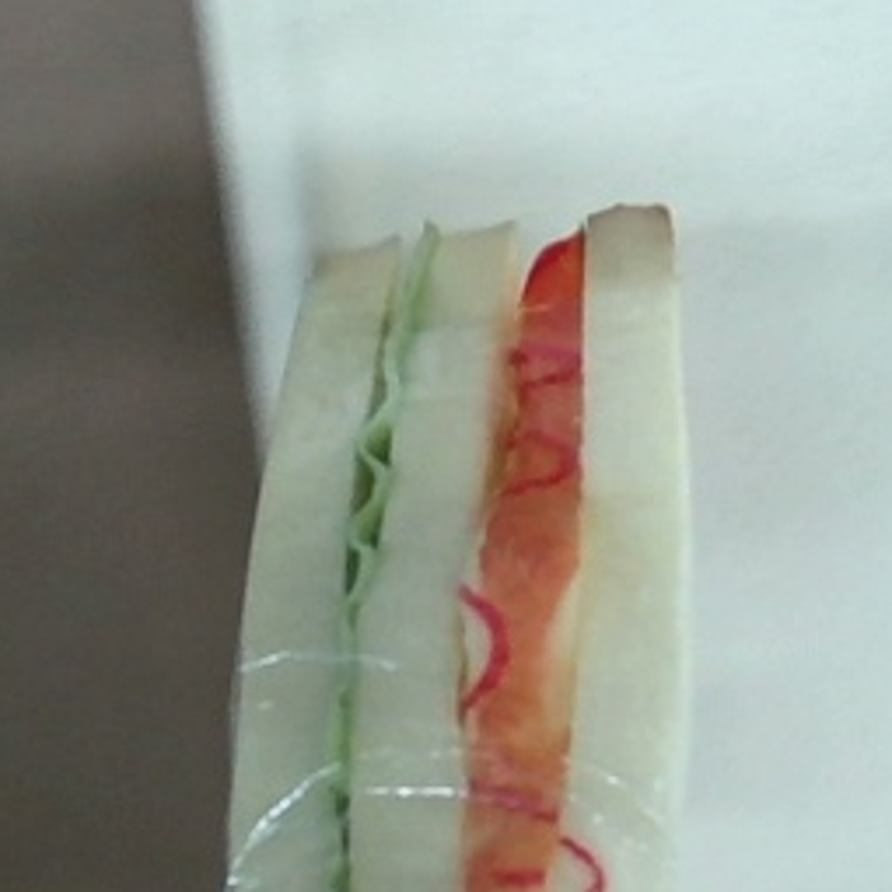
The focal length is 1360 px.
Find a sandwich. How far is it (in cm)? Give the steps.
Position in the image: (456, 816)
Endpoints: (233, 811), (673, 835)
Apparent size = √((673 - 233)² + (835 - 811)²) = 441 px
Actual size ≈ 4.2 cm
Depth = focal length × actual size / apparent size = 1360 × 4.2 / 441 = 13.0 cm
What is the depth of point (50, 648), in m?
0.27
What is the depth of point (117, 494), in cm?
25.6
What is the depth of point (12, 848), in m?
0.29
